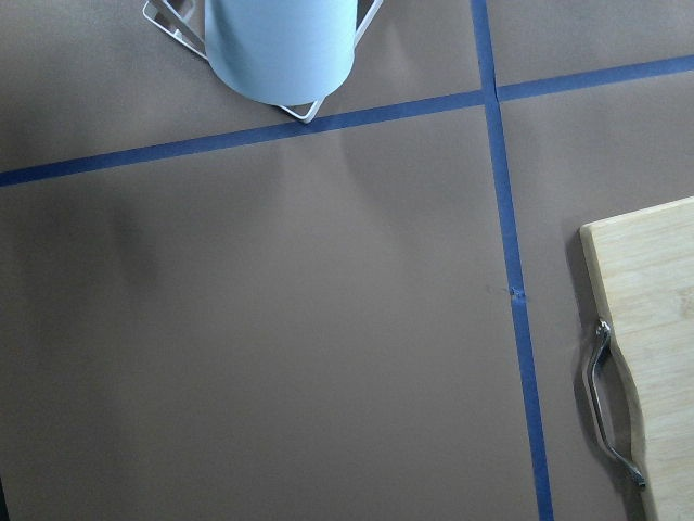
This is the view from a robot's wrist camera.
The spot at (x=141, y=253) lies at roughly 34.5 cm from the camera.
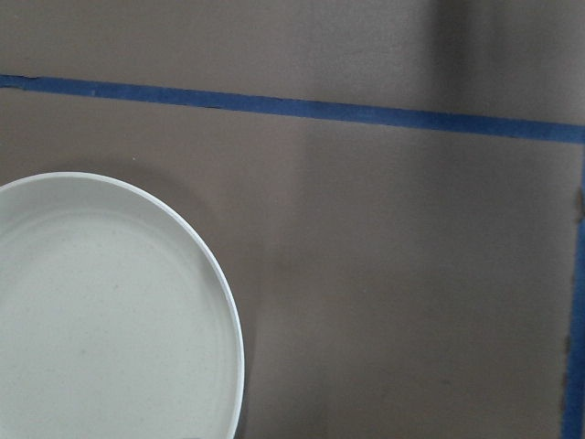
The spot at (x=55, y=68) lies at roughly 26.5 cm from the camera.
